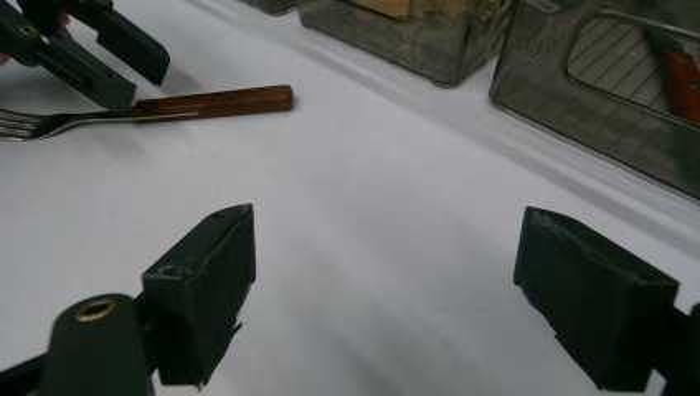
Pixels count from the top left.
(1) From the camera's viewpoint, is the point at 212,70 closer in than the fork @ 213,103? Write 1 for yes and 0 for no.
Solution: 0
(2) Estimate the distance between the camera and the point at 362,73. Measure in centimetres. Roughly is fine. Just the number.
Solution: 24
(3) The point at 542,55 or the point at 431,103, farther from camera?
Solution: point at 431,103
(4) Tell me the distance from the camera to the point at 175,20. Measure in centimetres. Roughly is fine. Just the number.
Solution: 32
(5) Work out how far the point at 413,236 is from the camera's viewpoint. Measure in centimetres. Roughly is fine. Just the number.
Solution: 16
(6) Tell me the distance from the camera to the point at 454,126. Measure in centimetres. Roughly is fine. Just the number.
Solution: 20
